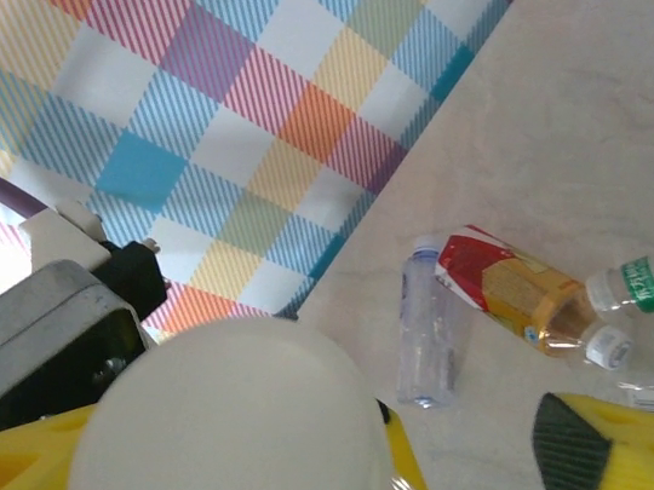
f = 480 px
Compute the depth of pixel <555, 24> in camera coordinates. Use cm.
55.1 centimeters.
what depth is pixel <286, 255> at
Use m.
0.761 meters.
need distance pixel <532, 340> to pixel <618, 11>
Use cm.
36.9 centimeters.
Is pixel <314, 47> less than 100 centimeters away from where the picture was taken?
Yes.
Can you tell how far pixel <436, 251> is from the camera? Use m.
0.571 meters.
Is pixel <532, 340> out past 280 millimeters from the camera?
Yes.
